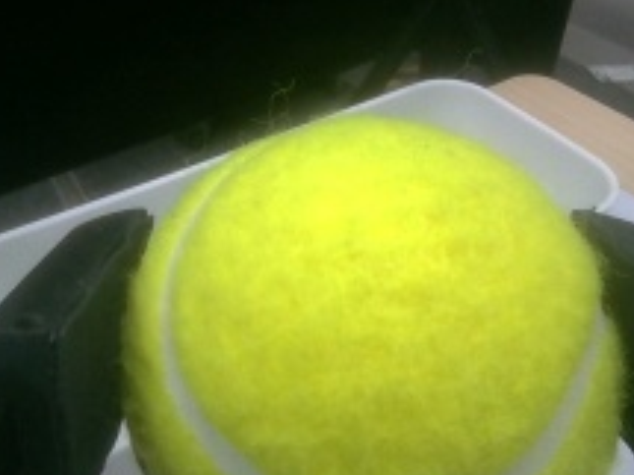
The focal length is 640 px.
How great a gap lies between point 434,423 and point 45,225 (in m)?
0.185

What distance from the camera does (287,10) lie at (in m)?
1.320

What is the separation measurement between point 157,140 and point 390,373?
1367 millimetres

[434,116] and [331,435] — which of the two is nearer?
[331,435]

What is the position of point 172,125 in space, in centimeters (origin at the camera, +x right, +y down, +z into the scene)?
(-31.2, -24.2, 136.7)

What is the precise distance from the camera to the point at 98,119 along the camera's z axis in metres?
1.262

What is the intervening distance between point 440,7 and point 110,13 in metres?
0.739

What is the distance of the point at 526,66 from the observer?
4.636ft

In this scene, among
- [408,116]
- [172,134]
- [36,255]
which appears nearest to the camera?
[36,255]

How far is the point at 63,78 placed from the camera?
116.4 centimetres

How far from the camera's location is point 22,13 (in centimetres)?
105.0

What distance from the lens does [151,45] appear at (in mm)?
1218

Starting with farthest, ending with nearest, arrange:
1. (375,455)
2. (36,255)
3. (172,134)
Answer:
(172,134)
(36,255)
(375,455)

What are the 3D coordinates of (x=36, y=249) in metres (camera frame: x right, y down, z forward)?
(-0.095, 0.004, 0.215)

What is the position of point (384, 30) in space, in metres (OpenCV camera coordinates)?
(0.158, -0.484, 1.485)

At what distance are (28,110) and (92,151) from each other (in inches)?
6.46

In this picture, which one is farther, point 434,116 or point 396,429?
point 434,116

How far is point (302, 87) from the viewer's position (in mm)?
1484

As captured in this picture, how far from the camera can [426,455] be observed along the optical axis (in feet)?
0.202

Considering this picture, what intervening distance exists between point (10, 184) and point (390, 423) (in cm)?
134.6

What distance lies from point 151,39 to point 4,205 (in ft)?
1.674

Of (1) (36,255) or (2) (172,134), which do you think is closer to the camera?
(1) (36,255)

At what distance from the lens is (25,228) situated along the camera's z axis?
0.213m
